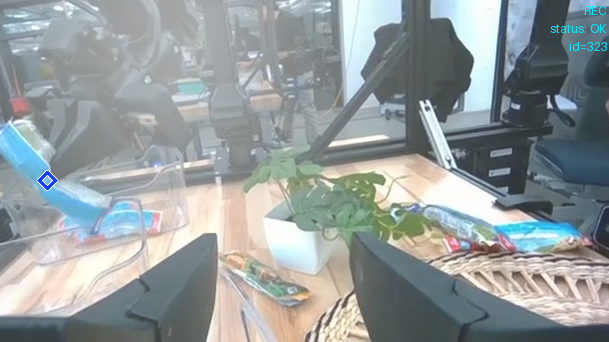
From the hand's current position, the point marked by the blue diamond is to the left.
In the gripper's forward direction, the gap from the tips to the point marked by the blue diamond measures 20.6cm.
